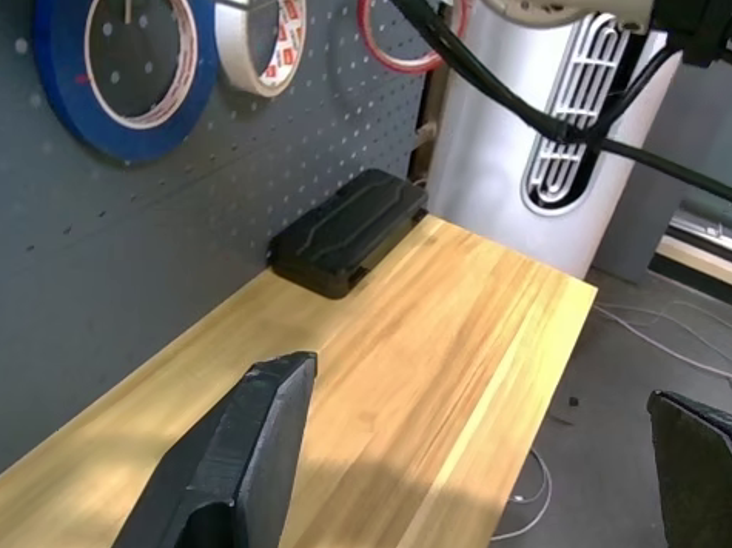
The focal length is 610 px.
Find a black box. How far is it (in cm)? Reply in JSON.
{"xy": [342, 236], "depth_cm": 57.2}
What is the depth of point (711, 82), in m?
1.523
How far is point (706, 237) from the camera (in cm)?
192.2
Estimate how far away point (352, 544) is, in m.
0.399
